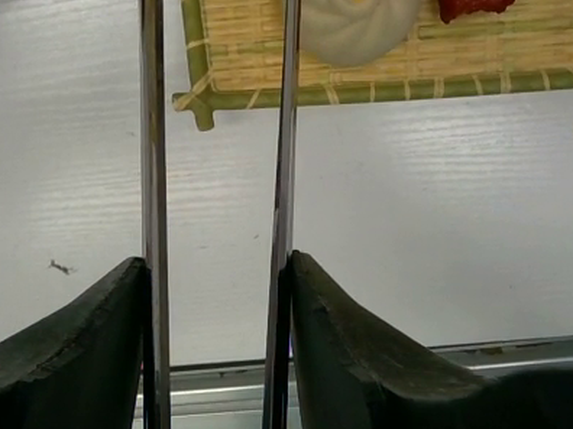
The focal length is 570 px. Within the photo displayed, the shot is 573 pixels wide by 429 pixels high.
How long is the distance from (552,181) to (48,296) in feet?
0.92

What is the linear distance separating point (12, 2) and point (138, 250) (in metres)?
0.14

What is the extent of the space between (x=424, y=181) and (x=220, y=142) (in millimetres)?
106

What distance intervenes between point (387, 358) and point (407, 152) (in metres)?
0.22

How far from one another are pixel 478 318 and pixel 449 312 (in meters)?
0.02

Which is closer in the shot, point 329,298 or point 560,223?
point 329,298

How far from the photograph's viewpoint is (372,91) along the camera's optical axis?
27.1cm

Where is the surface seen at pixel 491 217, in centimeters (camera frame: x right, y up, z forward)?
(10.5, -0.1, 30.4)

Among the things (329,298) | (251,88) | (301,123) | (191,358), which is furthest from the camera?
(191,358)

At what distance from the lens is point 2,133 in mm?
291

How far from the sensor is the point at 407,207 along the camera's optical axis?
0.30 metres

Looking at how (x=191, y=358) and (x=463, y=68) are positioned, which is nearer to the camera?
(x=463, y=68)

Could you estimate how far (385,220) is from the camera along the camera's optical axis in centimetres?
30.6

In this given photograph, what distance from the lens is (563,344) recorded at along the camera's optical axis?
33.0 centimetres

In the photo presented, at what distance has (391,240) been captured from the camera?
1.017 feet

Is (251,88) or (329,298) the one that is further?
(251,88)

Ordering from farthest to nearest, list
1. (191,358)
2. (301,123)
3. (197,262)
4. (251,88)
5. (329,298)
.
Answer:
(191,358) > (197,262) > (301,123) > (251,88) > (329,298)

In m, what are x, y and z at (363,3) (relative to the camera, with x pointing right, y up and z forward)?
(0.030, 0.084, 0.227)

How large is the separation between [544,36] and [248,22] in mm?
133

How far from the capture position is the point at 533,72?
266 mm

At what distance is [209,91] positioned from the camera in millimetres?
259

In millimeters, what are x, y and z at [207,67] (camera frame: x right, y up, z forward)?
(-36, 68, 259)

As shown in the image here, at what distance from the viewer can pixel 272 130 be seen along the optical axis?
0.947 feet
